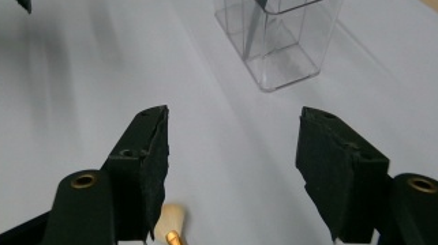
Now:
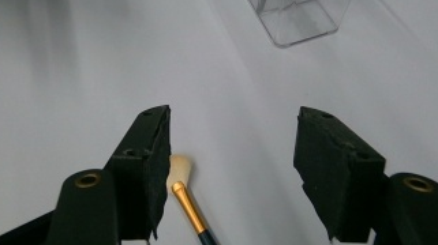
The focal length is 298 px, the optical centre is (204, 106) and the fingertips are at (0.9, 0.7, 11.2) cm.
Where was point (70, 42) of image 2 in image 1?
[69, 92]
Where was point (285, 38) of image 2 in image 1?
[271, 83]
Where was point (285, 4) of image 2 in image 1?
[268, 50]
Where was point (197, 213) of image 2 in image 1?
out of view
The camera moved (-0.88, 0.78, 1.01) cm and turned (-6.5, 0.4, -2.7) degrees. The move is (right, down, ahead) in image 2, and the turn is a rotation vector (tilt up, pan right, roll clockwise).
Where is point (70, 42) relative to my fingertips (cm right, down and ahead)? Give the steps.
Same point in image 1: (69, 92)
Lens distortion: small
With the camera's turn undone = (69, 92) rotated by (6.5, -0.4, 2.7) degrees = (66, 51)
Disparity in y = 51 - 42 = 9 px, too small to triangulate
Depth by eye ≈ 27.5 cm
Right of the camera = (x - centre x) * depth / focal length = (70 - 204) * 27.5 / 298 = -12.4 cm
Down from the camera = (y - centre y) * depth / focal length = (42 - 106) * 27.5 / 298 = -5.9 cm
Offset = (right, down, depth) - fingertips = (-12.4, -5.9, 27.5) - (0.9, 0.7, 11.2) = (-13.3, -6.6, 16.3) cm
Between the fingers? no
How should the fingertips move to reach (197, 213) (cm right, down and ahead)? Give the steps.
Same point in image 1: out of view, so can't triangulate
Depth by eye ≈ 18.5 cm
Right of the camera = (x - centre x) * depth / focal length = (197 - 204) * 18.5 / 298 = -0.4 cm
Down from the camera = (y - centre y) * depth / focal length = (213 - 106) * 18.5 / 298 = 6.6 cm
Offset = (right, down, depth) - fingertips = (-0.4, 6.6, 18.5) - (0.9, 0.7, 11.2) = (-1.3, 5.9, 7.3) cm
Between the fingers? no
